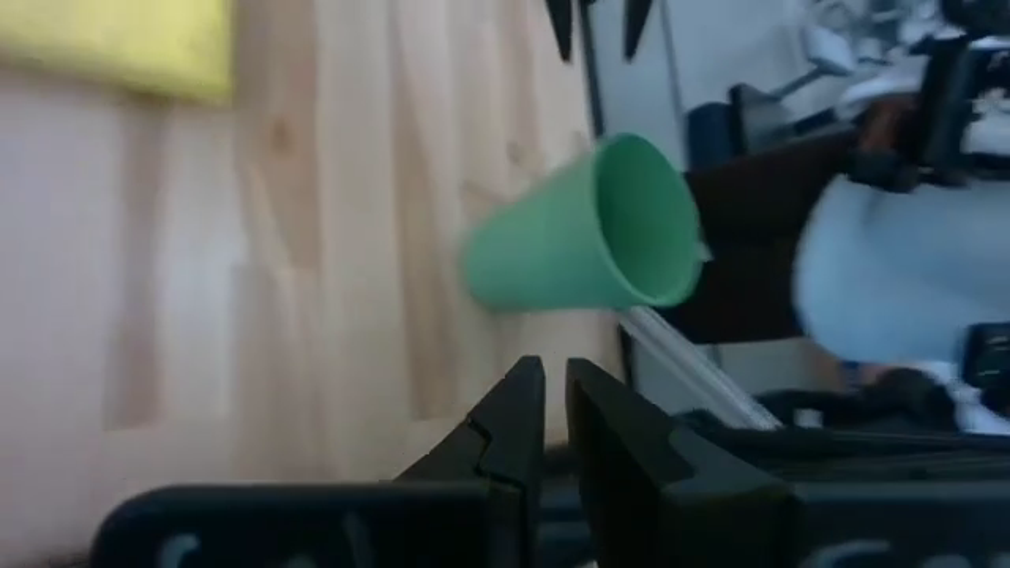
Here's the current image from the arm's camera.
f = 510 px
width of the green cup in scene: 72 millimeters
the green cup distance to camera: 223 millimeters
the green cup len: 118 millimeters
